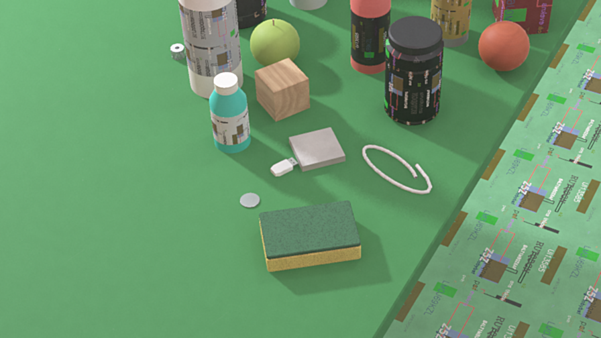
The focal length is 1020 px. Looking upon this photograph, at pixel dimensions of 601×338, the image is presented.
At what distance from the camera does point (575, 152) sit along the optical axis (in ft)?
8.071

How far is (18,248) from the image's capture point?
1256 millimetres

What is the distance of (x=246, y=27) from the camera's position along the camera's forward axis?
5.109ft

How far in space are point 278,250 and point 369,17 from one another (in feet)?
1.264

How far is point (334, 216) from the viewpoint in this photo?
48.61 inches

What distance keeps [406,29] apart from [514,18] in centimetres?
25.6

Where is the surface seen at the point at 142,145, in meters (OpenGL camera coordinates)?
(-0.213, 0.031, -1.381)

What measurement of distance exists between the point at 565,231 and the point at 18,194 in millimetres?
1356

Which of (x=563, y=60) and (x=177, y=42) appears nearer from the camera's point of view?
(x=177, y=42)

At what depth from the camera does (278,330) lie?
3.779 ft

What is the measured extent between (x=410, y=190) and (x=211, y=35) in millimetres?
338

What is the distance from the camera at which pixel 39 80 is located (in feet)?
4.893

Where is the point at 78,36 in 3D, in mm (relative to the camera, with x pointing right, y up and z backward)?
(-340, 202, -1564)

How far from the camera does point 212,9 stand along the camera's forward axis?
134.1 cm

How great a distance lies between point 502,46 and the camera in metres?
1.415

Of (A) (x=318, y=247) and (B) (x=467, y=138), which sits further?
(B) (x=467, y=138)

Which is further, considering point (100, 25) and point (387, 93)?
point (100, 25)
